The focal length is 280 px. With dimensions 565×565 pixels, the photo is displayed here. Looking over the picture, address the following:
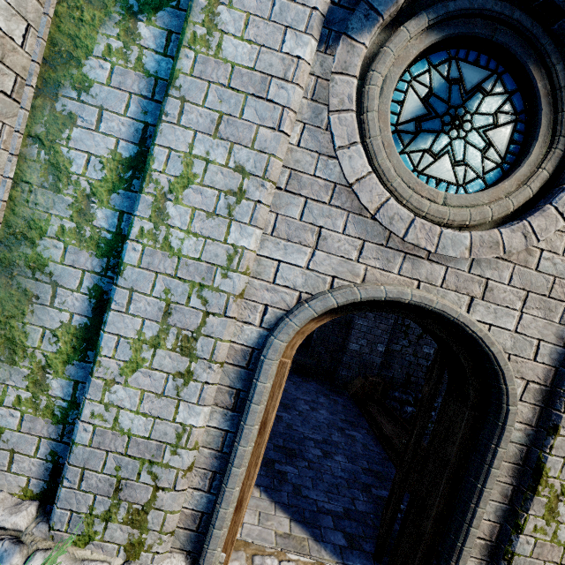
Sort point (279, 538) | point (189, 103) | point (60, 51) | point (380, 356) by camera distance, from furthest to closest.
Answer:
point (380, 356), point (279, 538), point (60, 51), point (189, 103)

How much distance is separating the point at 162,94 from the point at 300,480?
15.7 feet

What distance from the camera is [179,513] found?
7.73ft

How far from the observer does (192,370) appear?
2.25m

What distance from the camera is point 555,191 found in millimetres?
2445

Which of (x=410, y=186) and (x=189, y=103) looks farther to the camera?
(x=410, y=186)

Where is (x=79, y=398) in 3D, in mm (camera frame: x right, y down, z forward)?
(-1745, 1000, 2434)

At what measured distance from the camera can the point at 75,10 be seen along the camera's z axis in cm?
224

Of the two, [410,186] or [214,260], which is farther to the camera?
[410,186]

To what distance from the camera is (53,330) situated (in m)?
2.39

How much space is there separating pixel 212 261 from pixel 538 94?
3.17 m

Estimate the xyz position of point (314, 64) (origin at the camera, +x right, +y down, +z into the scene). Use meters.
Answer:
(0.26, -1.73, 2.25)

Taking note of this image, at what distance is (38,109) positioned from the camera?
2275 mm

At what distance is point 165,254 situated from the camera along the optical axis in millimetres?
2182

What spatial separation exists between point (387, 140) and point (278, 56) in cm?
109

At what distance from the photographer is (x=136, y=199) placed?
2.18 m

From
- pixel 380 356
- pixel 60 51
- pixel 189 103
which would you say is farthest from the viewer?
pixel 380 356

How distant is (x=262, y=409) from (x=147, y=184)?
1981mm

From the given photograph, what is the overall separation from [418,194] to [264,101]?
1503mm

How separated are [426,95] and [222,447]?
358 centimetres

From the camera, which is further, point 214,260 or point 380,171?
point 380,171

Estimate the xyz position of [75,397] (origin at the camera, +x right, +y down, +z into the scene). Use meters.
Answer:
(-1.78, 0.99, 2.43)

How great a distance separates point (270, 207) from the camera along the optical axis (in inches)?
90.6
